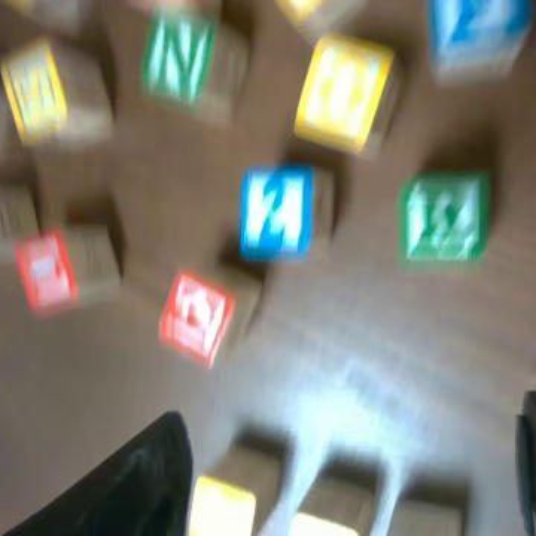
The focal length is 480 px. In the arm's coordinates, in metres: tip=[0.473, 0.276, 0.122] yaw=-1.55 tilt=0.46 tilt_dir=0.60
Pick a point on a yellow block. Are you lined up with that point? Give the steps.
Yellow block: pixel (350, 67)
Where the gripper would land: (415, 333)
Offset right in the image ≈ -0.020 m
Offset up in the image ≈ 0.103 m
Image right, in the arm's axes = (cos(yaw), sin(yaw)) = (cos(-1.55), sin(-1.55)) = (0.021, -1.000)
Image up, in the arm's axes = (-sin(yaw), cos(yaw)) = (1.000, 0.021)
Move = offset right × image right + offset up × image up = -0.020 × (0.021, -1.000) + 0.103 × (1.000, 0.021) = (0.103, 0.022) m
Target = tip + move = (0.473, 0.276) + (0.103, 0.022) = (0.576, 0.298) m
Distance to move = √(0.103² + 0.022²) = 0.105 m
Lined up (within 0.02 m)? 0.105 ≥ 0.02, so no
